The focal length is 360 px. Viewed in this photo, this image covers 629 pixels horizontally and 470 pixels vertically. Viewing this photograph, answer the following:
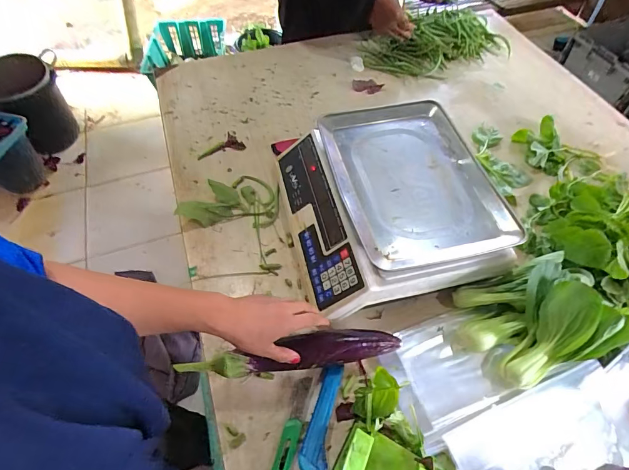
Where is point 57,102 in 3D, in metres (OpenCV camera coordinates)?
(-1.158, -0.597, 1.629)

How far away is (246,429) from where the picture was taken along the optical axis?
1.561 ft

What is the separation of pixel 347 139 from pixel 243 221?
0.231 meters

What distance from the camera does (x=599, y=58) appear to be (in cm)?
205.1

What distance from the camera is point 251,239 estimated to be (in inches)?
24.64

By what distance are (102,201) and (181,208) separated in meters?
1.214

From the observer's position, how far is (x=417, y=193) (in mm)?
568

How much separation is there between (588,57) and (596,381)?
228.0 cm

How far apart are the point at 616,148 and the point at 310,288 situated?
0.752m

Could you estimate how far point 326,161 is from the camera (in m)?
0.611

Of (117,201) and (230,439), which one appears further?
(117,201)

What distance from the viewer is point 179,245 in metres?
1.469

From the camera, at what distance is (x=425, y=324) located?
21.44 inches

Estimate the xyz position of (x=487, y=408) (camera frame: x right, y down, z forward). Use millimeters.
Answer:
(230, 231, 484)

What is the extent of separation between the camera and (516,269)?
0.558 m

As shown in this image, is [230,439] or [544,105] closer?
[230,439]

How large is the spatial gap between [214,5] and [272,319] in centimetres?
262.5

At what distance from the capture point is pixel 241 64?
889 mm

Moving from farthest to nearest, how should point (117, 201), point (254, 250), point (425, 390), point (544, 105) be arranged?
point (117, 201)
point (544, 105)
point (254, 250)
point (425, 390)

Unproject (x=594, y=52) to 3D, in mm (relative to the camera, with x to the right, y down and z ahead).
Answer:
(1579, -1032, 2049)

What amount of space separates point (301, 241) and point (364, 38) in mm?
655

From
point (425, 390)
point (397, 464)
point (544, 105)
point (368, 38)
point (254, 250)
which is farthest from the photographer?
point (368, 38)

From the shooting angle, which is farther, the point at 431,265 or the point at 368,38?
the point at 368,38
